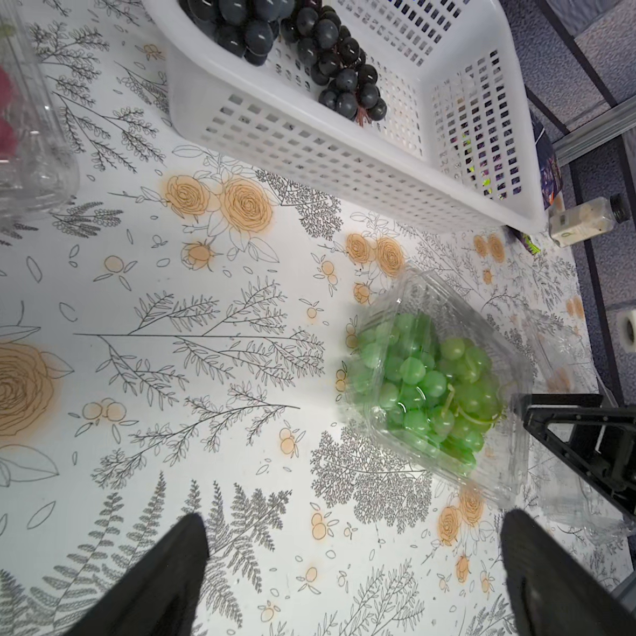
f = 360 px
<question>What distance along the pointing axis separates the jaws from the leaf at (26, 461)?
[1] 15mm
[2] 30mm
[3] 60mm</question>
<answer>[3]</answer>
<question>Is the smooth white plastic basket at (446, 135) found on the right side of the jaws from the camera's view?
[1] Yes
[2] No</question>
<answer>[1]</answer>
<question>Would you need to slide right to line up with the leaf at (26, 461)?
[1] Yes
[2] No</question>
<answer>[2]</answer>
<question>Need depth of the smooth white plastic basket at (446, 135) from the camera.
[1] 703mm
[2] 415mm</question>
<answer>[2]</answer>
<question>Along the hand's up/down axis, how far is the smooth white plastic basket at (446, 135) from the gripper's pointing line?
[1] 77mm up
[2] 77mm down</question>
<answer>[1]</answer>
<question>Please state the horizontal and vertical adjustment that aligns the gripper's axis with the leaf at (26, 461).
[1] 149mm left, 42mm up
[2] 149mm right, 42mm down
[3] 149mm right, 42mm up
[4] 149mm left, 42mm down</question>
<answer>[4]</answer>
